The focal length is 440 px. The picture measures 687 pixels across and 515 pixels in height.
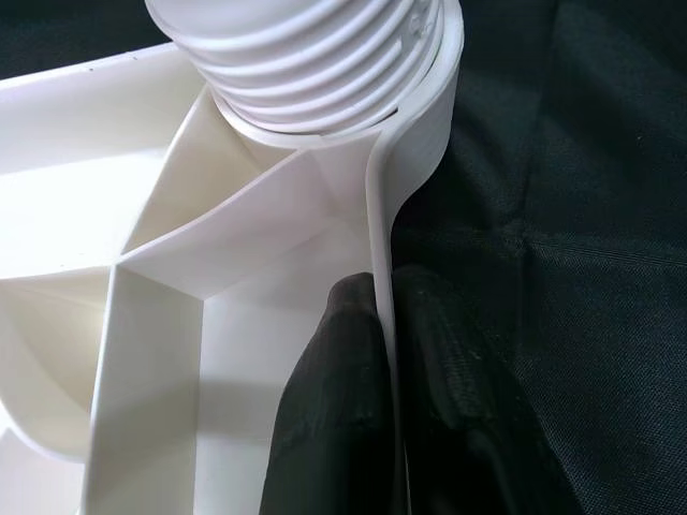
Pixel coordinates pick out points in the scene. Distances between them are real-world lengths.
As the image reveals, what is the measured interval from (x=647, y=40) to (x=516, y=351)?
101mm

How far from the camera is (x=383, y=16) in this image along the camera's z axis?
0.235ft

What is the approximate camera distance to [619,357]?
9.9cm

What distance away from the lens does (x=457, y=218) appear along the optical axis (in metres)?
0.121

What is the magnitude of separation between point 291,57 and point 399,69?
0.023 metres

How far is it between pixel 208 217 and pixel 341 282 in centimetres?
4.0

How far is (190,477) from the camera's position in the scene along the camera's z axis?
115 millimetres

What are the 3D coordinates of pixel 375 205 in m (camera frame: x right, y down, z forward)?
(0.005, -0.009, 0.083)

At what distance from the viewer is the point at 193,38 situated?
7.7cm

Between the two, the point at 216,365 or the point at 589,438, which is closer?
the point at 589,438

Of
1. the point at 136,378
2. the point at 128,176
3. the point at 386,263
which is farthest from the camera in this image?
the point at 128,176

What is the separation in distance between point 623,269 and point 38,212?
0.677 feet

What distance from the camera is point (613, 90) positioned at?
0.403 feet

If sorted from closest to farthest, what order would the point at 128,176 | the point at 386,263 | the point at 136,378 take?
the point at 386,263 → the point at 136,378 → the point at 128,176

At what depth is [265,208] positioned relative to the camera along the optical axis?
0.106m

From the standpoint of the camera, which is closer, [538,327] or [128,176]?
[538,327]

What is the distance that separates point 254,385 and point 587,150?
0.114m

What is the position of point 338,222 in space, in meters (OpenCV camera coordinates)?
(-0.002, -0.009, 0.125)

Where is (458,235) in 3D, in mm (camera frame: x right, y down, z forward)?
(31, -5, 119)

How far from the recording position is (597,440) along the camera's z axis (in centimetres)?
9.5

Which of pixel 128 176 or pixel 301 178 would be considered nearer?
pixel 301 178

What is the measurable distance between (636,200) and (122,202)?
165 mm

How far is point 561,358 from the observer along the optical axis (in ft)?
0.337
